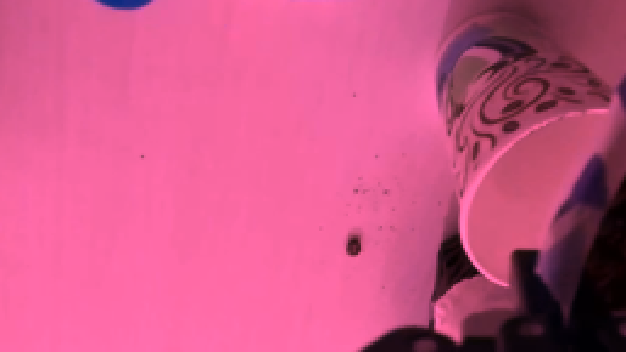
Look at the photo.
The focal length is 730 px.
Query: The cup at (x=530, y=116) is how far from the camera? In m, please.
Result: 0.259
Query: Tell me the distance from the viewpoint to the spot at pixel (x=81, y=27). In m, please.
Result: 0.337
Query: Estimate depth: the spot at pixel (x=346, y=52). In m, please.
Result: 0.351
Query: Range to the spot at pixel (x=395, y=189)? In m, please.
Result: 0.402
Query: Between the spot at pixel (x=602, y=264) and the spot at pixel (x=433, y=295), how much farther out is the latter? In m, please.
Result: 0.274
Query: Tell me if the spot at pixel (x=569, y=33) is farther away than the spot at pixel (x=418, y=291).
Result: no
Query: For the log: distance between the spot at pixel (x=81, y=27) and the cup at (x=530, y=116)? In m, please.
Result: 0.197
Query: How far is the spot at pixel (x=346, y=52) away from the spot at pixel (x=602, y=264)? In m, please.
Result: 0.204
